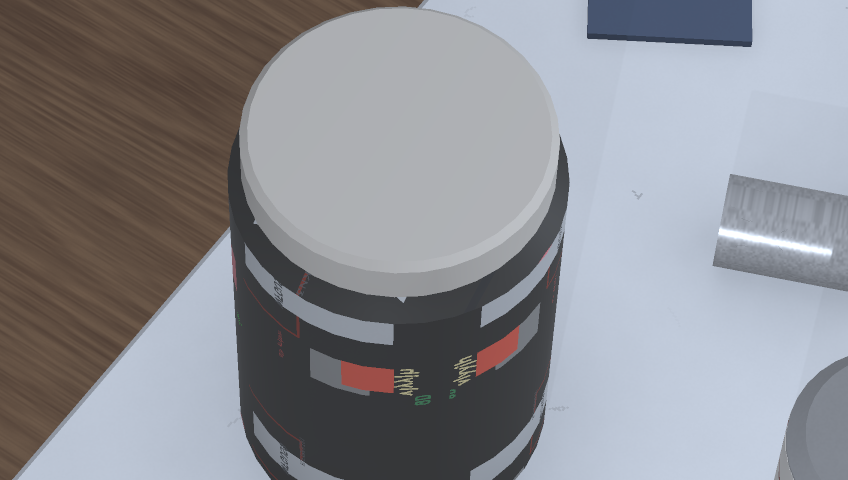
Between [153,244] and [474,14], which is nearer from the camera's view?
[474,14]

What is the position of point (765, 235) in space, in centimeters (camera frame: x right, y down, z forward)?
(9.6, -0.1, 90.6)

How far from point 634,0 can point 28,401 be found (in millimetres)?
800

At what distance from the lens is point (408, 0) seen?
72.96 inches

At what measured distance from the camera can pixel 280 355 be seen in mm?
816

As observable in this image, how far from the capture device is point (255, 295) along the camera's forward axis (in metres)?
0.805

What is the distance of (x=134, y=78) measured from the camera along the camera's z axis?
1821 millimetres

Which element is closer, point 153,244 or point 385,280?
point 385,280

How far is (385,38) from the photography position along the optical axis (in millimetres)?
800

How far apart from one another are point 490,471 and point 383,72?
0.415 ft

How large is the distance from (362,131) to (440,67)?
2.7 cm

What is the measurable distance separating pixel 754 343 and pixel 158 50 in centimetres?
95.8

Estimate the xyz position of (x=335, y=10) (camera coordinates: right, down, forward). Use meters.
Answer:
(-0.051, -0.131, 1.848)

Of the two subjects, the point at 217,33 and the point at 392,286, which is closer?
the point at 392,286

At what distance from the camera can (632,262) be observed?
92.8 centimetres

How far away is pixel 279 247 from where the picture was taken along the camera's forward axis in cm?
78.1

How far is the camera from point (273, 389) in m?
0.835

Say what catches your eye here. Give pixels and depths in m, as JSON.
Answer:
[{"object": "jar", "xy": [396, 251], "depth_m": 0.767}]
